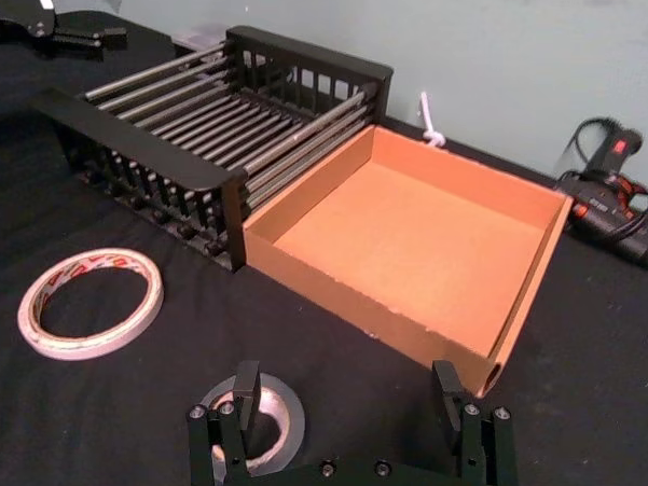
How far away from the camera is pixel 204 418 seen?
5.84 inches

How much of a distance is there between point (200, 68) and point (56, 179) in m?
0.189

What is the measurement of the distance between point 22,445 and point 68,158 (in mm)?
262

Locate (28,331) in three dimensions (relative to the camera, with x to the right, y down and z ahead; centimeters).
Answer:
(-18.8, 5.6, 27.0)

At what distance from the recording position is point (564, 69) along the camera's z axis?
1.324 ft

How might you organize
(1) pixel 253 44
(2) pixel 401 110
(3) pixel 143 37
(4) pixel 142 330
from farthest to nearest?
(3) pixel 143 37 → (2) pixel 401 110 → (1) pixel 253 44 → (4) pixel 142 330

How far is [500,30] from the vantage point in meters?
0.419

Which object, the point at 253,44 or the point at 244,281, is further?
the point at 253,44

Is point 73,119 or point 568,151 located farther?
point 568,151

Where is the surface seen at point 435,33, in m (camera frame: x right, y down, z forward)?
(0.121, -0.228, 0.460)

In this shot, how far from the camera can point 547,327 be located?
12.05 inches

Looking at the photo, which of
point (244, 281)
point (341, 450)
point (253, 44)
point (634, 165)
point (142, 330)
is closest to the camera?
point (341, 450)

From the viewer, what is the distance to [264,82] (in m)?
0.530

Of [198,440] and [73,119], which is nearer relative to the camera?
[198,440]

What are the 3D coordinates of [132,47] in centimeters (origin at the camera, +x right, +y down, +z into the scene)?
(-30.9, -31.4, 68.5)

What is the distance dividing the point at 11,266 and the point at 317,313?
237 mm

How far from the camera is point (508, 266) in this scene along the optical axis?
350 millimetres

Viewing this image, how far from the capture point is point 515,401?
0.261 meters

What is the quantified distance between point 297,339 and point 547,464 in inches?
6.50

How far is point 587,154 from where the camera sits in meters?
0.432

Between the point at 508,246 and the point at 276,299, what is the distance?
20.9cm

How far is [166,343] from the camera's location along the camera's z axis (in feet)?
0.926

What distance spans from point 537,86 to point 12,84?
25.64 inches
